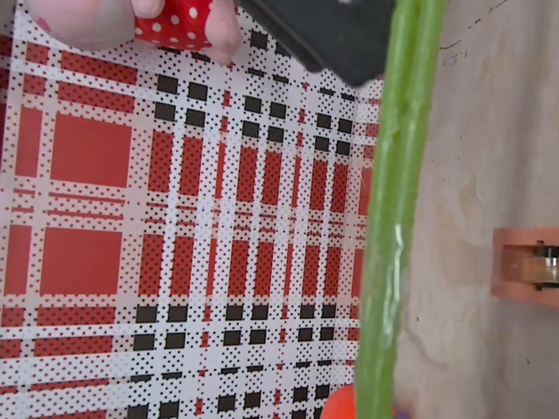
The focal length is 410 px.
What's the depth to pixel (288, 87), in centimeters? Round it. 57
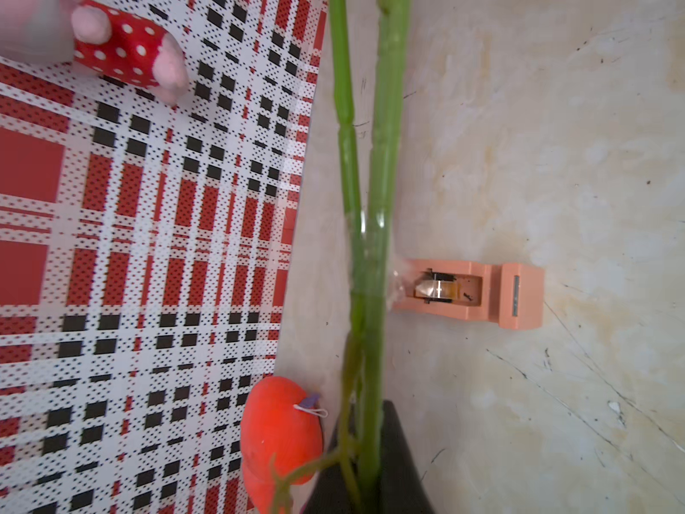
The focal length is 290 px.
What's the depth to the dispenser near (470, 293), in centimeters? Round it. 23
